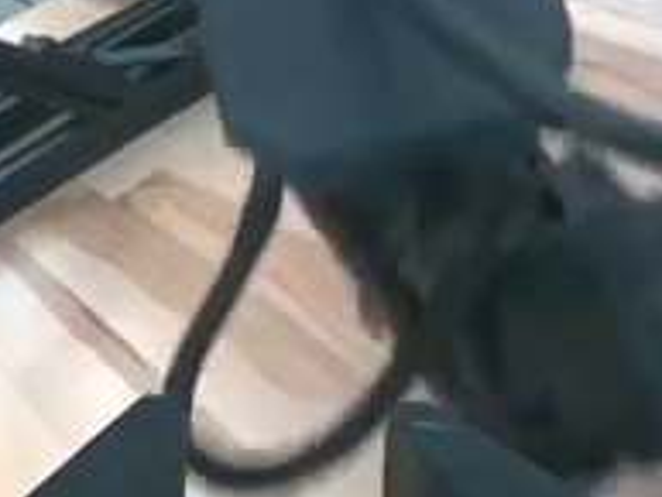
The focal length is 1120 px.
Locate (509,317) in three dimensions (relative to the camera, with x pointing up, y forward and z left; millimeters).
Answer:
(-14, 241, -37)

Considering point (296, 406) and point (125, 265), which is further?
point (125, 265)

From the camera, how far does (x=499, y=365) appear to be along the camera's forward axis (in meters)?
0.246

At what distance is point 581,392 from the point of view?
0.230m

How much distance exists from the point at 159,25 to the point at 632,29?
0.744 feet

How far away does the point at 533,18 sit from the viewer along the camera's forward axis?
186 mm

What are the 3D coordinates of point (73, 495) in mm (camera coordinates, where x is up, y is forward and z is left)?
(-18, 79, 19)

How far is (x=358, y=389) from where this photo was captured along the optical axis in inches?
14.83

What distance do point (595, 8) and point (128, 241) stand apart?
241mm

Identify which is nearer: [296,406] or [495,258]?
[495,258]

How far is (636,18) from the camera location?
517mm

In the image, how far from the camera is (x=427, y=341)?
25.3 centimetres

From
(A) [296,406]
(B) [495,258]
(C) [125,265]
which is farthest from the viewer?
(C) [125,265]

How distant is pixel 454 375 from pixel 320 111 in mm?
89

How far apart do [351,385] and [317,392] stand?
0.039 feet

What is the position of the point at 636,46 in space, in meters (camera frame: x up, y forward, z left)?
(0.087, 0.501, -0.129)

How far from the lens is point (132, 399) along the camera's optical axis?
15.48 inches

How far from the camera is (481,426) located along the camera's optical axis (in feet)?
0.819

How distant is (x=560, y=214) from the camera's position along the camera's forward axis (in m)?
0.255

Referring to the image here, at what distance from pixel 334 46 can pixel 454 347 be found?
89 millimetres

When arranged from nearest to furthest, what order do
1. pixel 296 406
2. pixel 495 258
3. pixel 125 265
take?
pixel 495 258, pixel 296 406, pixel 125 265

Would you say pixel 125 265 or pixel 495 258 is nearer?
pixel 495 258
